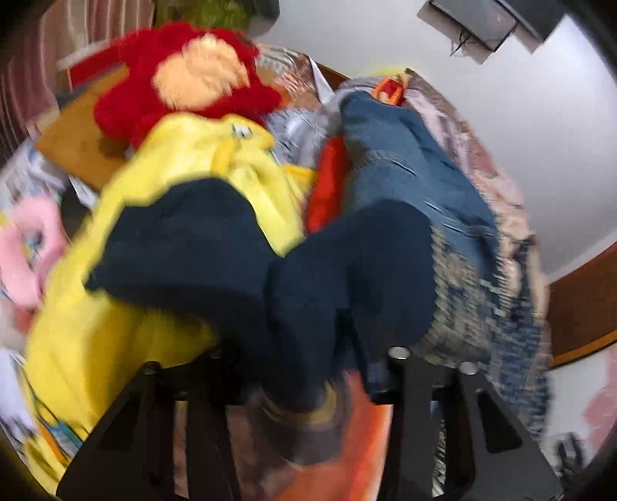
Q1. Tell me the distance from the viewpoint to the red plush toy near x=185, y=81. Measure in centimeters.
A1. 20.5 centimeters.

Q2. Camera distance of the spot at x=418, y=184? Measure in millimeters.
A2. 183 millimeters.

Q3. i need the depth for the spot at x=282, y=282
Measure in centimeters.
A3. 10.4 centimeters.

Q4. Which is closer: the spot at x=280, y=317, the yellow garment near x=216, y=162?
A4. The spot at x=280, y=317.

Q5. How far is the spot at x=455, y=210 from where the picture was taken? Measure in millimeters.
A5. 236 millimeters.

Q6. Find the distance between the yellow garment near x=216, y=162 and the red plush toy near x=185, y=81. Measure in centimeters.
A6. 16.7 centimeters.

